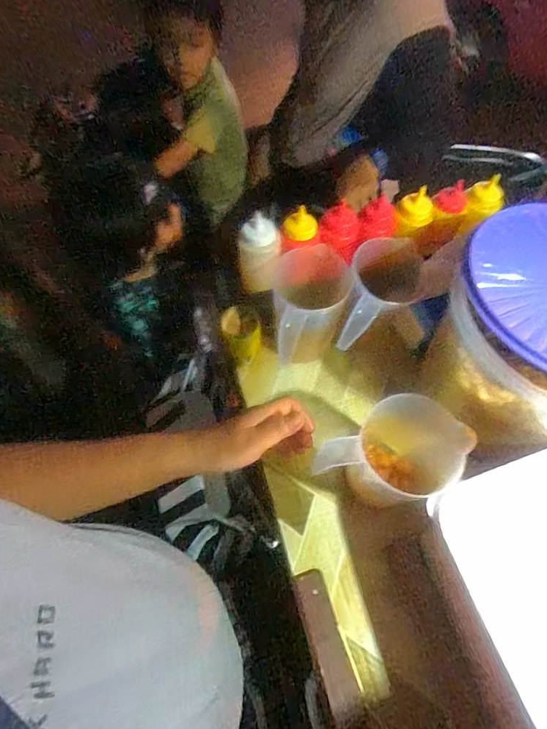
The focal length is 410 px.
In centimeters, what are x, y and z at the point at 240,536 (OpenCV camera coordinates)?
(-5.2, 27.1, 68.0)

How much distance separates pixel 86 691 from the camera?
0.863 feet

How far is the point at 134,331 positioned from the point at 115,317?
1.80 inches

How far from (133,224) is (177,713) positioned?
64.0cm

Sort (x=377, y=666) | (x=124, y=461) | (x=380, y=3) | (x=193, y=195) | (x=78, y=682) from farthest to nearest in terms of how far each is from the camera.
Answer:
(x=193, y=195)
(x=380, y=3)
(x=377, y=666)
(x=124, y=461)
(x=78, y=682)

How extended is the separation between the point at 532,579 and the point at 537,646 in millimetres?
53

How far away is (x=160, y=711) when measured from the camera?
307 millimetres

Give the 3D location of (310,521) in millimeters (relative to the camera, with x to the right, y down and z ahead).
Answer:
(49, 200, 546)

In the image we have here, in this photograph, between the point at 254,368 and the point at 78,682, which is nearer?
the point at 78,682

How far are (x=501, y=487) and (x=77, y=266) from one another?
73.6 cm

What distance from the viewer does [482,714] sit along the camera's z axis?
43.1cm

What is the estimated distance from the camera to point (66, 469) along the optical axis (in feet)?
1.372

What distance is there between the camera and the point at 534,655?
0.367 metres

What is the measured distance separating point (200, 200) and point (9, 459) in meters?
0.807

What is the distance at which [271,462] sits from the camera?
1.888ft

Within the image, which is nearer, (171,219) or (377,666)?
(377,666)

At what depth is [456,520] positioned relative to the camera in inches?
16.74

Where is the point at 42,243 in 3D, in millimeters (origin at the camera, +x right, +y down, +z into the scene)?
(-392, -210, 693)

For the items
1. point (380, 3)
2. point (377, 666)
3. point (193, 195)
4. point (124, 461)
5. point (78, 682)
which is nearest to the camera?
point (78, 682)

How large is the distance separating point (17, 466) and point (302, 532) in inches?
13.06

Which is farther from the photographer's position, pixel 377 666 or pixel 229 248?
pixel 229 248

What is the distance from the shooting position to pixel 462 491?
0.434m

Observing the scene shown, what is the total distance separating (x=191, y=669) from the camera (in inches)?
13.25
